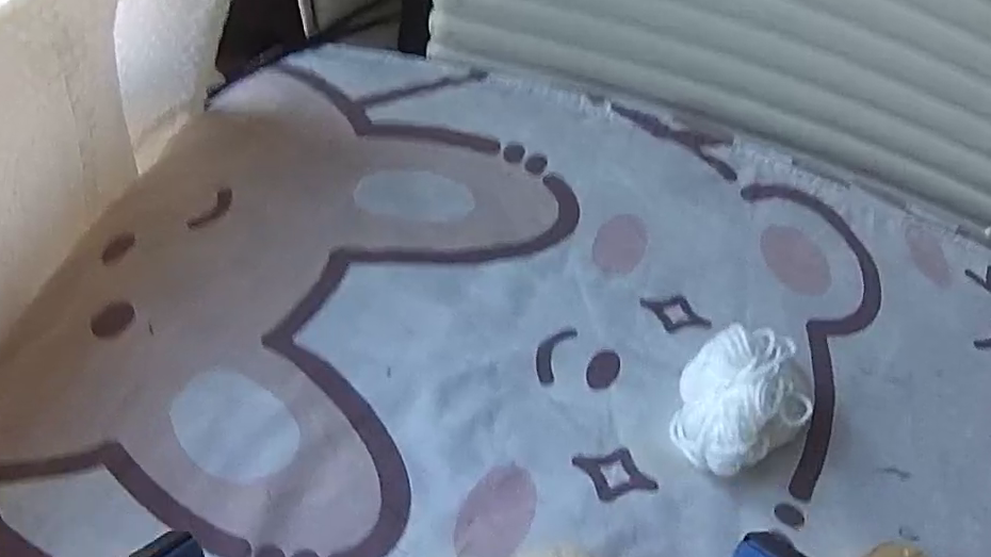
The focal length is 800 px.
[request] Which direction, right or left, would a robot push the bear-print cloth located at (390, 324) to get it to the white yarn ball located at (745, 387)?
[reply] right
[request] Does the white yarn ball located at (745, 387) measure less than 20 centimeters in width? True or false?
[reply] true
